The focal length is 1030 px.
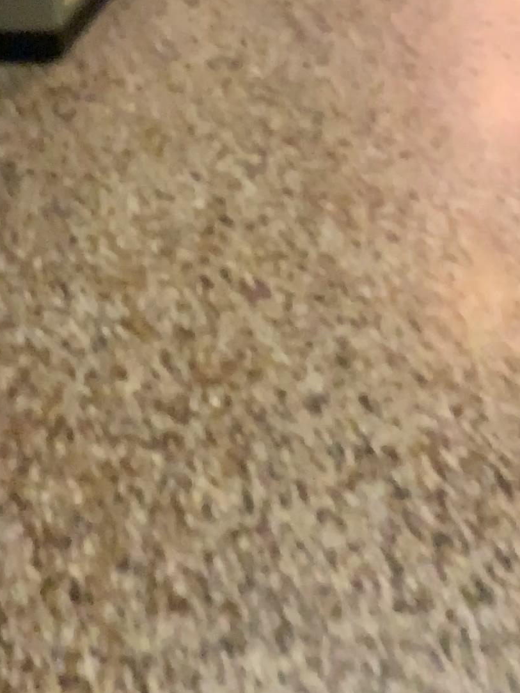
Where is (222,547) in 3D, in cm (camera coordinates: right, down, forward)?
(-6, 29, 157)

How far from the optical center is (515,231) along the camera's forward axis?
2146 mm

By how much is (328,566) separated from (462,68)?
162 cm

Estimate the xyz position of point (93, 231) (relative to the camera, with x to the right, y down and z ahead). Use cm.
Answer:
(-36, -25, 218)

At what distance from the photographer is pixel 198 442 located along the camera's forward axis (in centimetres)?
172

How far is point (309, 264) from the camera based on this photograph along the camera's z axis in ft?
6.81

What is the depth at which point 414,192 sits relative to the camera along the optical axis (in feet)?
7.43

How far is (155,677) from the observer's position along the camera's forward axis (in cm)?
142

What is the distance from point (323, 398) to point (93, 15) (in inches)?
68.8

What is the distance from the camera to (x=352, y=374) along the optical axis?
1.83 metres

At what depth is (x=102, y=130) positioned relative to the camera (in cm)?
251

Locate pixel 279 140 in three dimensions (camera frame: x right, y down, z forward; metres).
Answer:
(0.05, -0.49, 2.45)

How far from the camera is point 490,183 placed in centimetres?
228

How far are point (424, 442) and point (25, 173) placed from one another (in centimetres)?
118

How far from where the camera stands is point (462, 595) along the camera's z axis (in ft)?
4.94
